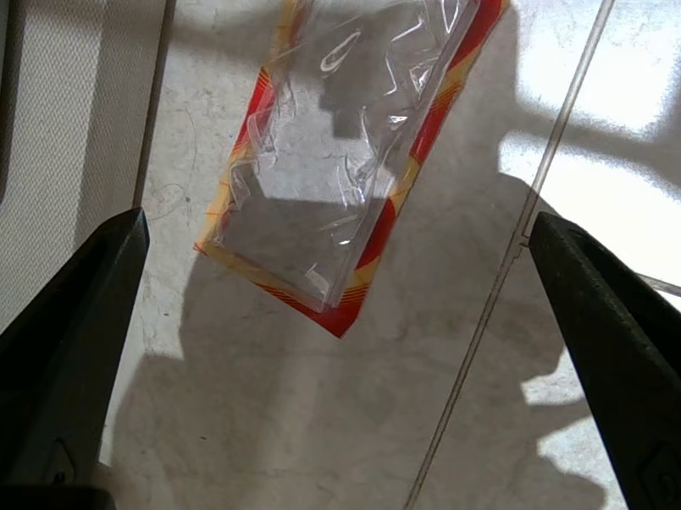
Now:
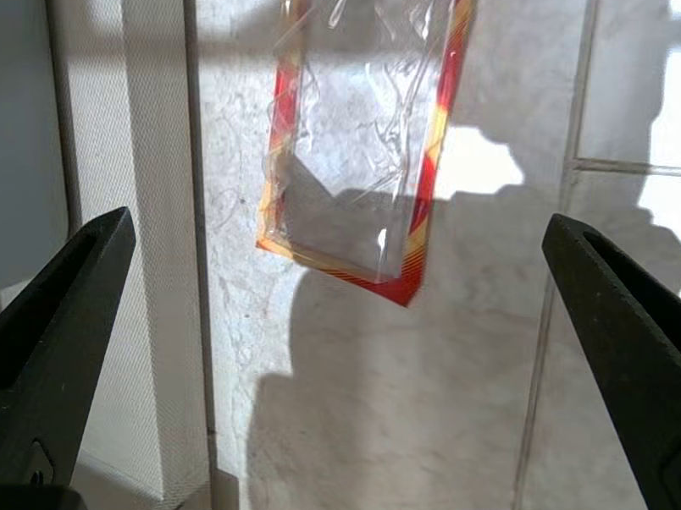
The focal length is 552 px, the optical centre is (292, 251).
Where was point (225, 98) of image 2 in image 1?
[191, 91]
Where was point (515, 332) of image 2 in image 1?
[433, 377]
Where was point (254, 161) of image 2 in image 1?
[209, 162]
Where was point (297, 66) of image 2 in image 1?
[279, 81]
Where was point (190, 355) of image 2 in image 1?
hidden
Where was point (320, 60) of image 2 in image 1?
[303, 81]
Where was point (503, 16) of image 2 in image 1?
[488, 92]
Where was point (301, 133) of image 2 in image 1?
[267, 147]
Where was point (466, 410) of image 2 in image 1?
[372, 440]
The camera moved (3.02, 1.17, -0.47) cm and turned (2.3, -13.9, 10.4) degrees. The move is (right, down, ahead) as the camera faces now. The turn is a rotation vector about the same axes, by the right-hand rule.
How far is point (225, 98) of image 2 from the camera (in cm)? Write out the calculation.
In image 1: (191, 91)
Lens distortion: small
Without the rotation = (191, 91) rotated by (-2.3, 13.9, -10.4) degrees = (301, 126)
Shift in x = 301 - 225 = 76 px
Pixels from centre = 301 - 292 = 9 px
Depth = (focal length * move right - pixels from centre * move ahead) / shift = (552 * 3.02 - 9 * (-0.47)) / 76 = (1667.04 - (-4.23)) / 76 = 1671.27 / 76 = 22.0 cm
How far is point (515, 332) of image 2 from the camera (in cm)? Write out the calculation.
In image 1: (433, 377)
Lens distortion: small
Without the rotation = (433, 377) rotated by (-2.3, 13.9, -10.4) degrees = (616, 371)
Shift in x = 616 - 515 = 101 px
Pixels from centre = 616 - 292 = 324 px
Depth = (focal length * move right - pixels from centre * move ahead) / shift = (552 * 3.02 - 324 * (-0.47)) / 101 = (1667.04 - (-152.28)) / 101 = 1819.32 / 101 = 18.0 cm
